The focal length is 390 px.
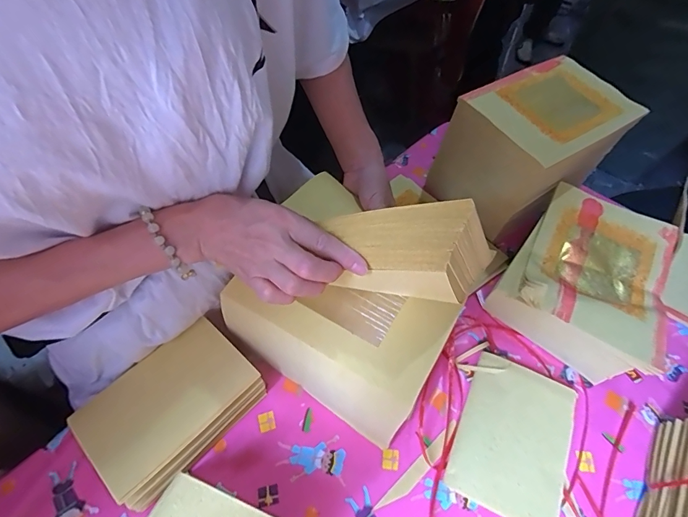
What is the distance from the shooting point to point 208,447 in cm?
44.7

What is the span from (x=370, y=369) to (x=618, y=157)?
1906mm

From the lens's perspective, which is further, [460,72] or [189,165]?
[460,72]

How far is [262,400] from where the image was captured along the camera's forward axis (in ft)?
1.563

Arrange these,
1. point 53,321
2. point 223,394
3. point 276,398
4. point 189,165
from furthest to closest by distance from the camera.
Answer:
point 276,398 → point 223,394 → point 53,321 → point 189,165

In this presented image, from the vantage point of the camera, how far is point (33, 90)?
18.2cm

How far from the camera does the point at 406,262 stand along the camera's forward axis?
0.326 m

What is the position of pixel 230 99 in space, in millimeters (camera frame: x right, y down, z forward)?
(-75, -106, 261)

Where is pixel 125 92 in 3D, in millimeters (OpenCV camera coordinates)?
(-117, -89, 212)

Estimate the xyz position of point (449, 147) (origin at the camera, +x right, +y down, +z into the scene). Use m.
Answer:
(0.158, -0.166, 0.576)

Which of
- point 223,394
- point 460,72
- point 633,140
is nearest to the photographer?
point 223,394

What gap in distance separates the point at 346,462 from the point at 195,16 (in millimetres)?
435

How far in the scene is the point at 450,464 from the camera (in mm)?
433

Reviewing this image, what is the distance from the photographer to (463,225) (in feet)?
0.985

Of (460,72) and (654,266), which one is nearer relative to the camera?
(654,266)

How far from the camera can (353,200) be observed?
483mm

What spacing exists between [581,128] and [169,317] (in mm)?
563

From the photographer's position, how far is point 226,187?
34.9cm

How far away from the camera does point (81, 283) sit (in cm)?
31.4

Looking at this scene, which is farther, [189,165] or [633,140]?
[633,140]

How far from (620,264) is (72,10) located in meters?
0.573

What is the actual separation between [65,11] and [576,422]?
575 millimetres

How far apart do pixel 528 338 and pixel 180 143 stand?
1.566 feet
